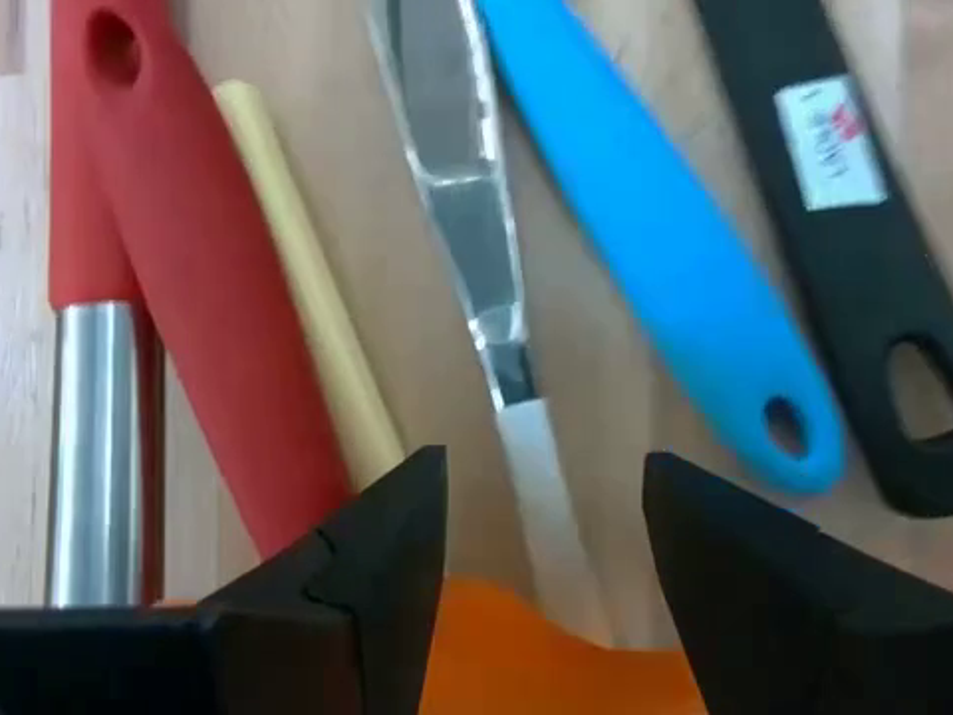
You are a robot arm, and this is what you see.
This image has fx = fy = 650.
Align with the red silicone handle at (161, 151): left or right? Left
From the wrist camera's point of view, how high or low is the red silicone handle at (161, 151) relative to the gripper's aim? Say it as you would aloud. Five centimetres up
